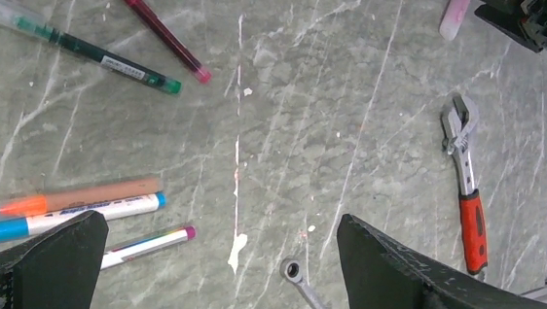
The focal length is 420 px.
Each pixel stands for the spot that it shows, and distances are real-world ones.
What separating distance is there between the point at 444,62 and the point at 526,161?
25.1cm

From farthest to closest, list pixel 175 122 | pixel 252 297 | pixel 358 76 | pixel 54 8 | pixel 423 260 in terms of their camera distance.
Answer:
pixel 358 76, pixel 252 297, pixel 175 122, pixel 54 8, pixel 423 260

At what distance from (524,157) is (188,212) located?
550 mm

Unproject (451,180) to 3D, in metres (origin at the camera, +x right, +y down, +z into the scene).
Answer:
(0.218, 0.032, 0.537)

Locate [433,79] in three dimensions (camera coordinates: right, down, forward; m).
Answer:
(0.186, -0.088, 0.512)

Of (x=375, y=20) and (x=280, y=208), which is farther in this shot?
(x=375, y=20)

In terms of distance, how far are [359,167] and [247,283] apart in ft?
0.55

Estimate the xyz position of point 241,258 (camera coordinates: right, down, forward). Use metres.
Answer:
(-0.027, 0.088, 0.351)

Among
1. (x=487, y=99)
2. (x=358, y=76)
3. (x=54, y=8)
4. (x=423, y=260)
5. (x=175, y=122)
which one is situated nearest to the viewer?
(x=423, y=260)

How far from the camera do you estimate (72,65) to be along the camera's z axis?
0.883 feet

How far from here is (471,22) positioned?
560 mm

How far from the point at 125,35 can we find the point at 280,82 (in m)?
0.14

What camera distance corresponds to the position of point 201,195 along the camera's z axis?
0.33 metres

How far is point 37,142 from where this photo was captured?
0.26 m

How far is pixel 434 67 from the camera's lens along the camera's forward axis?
0.51m

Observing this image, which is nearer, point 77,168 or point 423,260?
point 423,260

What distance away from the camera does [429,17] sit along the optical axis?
50.5cm

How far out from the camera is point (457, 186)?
547 millimetres

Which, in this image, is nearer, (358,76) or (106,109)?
(106,109)

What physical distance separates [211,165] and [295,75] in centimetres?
11.7

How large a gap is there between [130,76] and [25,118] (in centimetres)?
7.5

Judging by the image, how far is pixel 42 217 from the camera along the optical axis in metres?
0.25

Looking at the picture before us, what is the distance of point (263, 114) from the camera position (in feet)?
1.19
